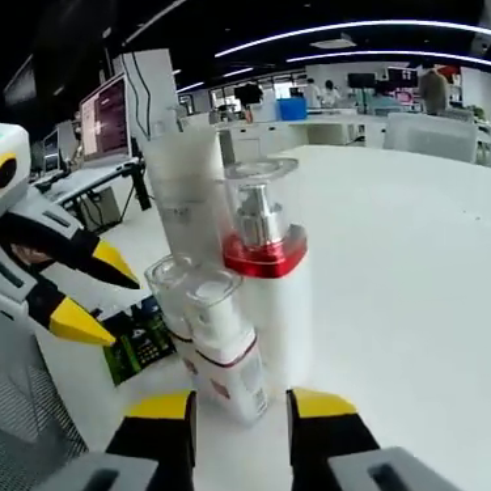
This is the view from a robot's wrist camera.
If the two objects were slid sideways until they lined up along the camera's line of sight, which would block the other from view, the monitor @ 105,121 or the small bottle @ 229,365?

the small bottle

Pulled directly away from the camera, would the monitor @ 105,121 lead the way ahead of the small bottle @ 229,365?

yes

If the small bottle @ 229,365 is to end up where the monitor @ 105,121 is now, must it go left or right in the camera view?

left

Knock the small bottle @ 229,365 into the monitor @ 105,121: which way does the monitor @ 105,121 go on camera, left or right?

left

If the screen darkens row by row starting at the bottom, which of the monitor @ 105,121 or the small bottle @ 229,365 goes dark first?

the small bottle

